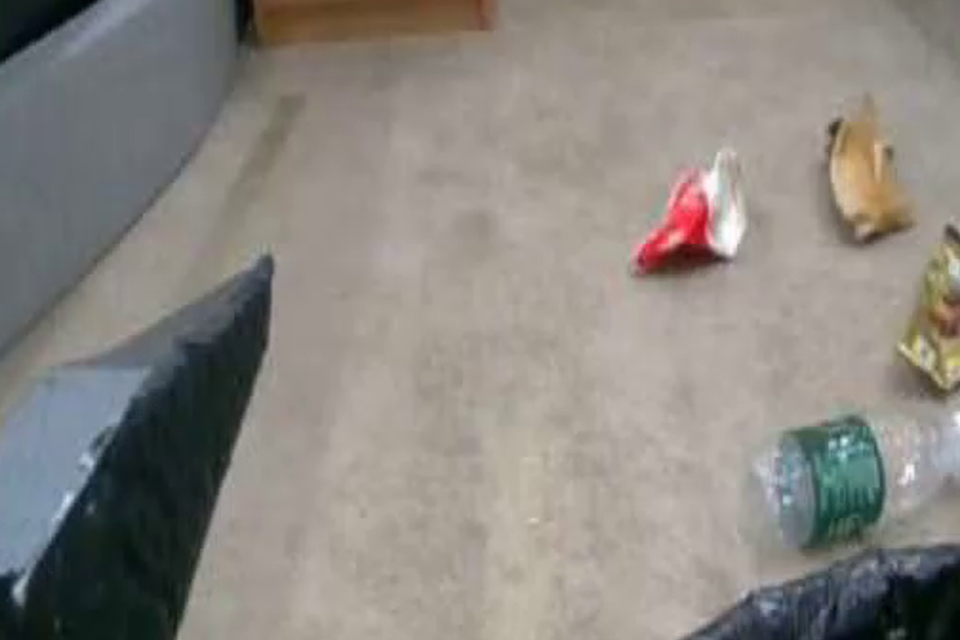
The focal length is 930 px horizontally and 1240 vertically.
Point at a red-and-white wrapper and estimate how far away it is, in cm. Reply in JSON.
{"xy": [690, 218], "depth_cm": 93.8}
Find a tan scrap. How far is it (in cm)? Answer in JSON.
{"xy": [865, 174], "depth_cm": 100.9}
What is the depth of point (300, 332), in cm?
90.3
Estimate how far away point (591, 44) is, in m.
1.490
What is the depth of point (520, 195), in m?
1.105
